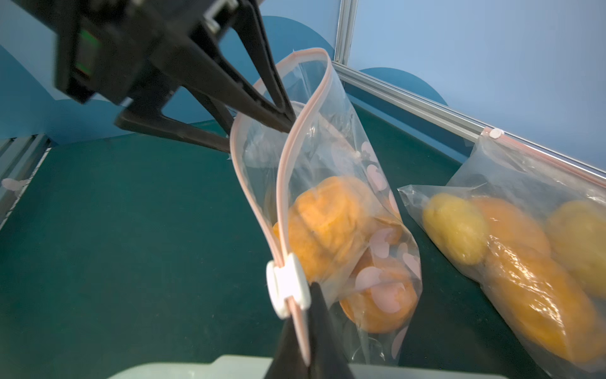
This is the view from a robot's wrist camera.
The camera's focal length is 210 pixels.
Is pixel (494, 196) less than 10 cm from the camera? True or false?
false
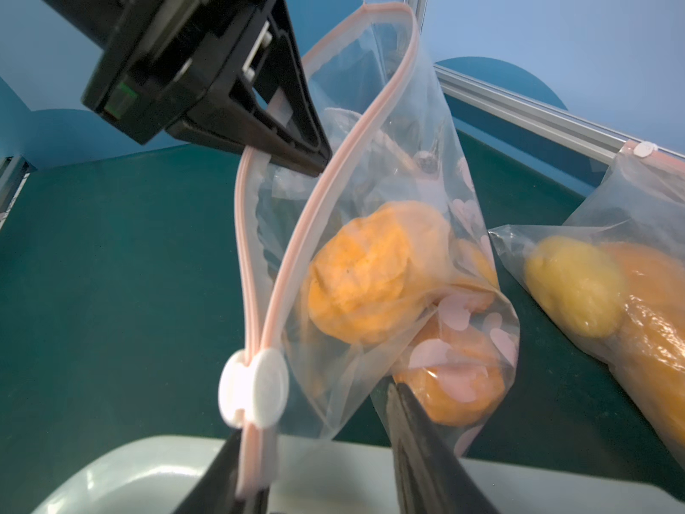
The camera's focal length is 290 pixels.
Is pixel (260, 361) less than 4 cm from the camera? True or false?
false
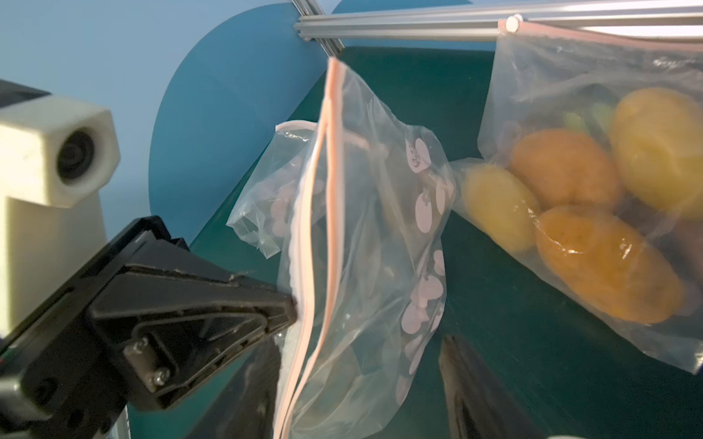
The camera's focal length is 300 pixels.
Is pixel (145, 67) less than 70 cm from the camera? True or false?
true
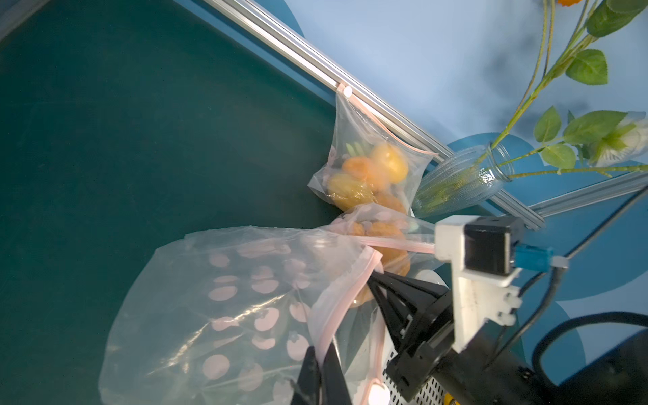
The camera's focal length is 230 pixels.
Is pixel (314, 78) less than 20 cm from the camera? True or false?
false
